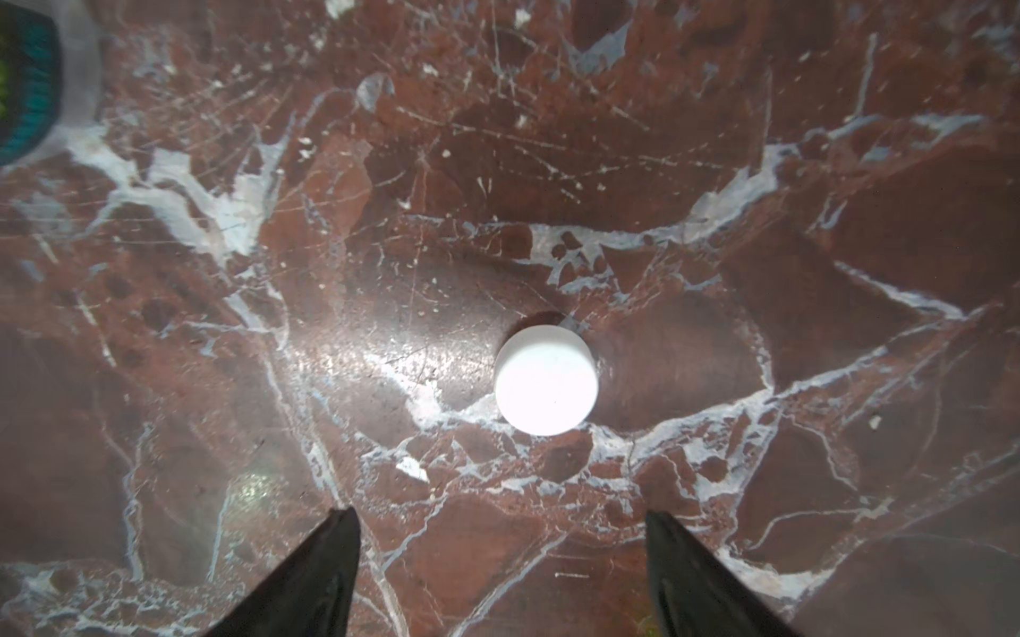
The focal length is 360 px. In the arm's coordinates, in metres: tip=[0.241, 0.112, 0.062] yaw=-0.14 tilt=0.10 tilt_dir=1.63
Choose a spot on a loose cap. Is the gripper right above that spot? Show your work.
Loose cap: pixel (546, 381)
Spot straight below the gripper: (503, 413)
Gap right in the image ~ 0.015 m
Gap up in the image ~ 0.013 m
Image right, in the arm's axes = (cos(yaw), sin(yaw)) = (cos(-0.14), sin(-0.14)) = (0.990, -0.140)
Image up, in the arm's axes = (-sin(yaw), cos(yaw)) = (0.140, 0.990)
Move = gap right * image right + gap up * image up = 0.015 * (0.990, -0.140) + 0.013 * (0.140, 0.990) = (0.017, 0.011) m
Target = tip + move = (0.241, 0.112) + (0.017, 0.011) = (0.258, 0.123) m
Distance to move = sqrt(0.017**2 + 0.011**2) = 0.02025 m
Lined up (within 0.02 m)? 0.02025 >= 0.02, so no
